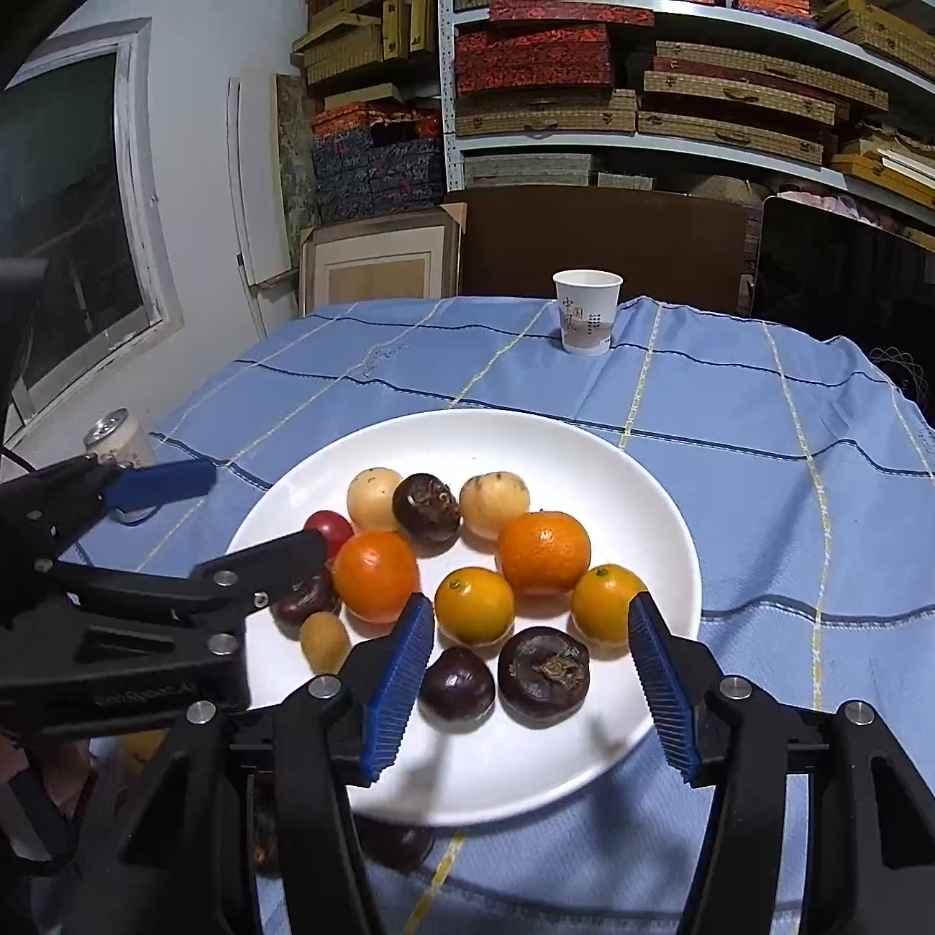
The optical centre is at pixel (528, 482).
<question>Give the paper cup's coordinates in the camera frame, in inches, with axes x right, y up, z forward.</question>
<answer>(2.2, 7.8, 16.2)</answer>
